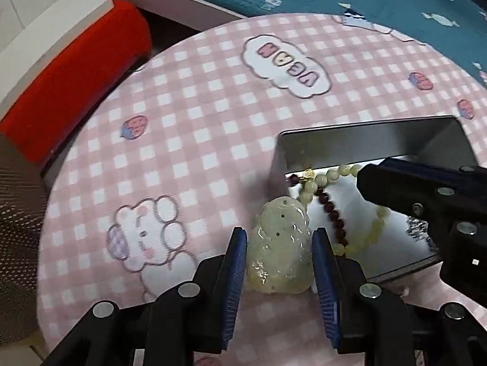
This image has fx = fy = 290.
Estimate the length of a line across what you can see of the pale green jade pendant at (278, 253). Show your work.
Physical size ≈ 4.3 cm
Opposite edges: (275, 198), (281, 294)
Size in the image = √((281 - 275)² + (294 - 198)²) = 96 px
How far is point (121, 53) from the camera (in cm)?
90.0
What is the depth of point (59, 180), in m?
0.193
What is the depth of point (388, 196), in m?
0.120
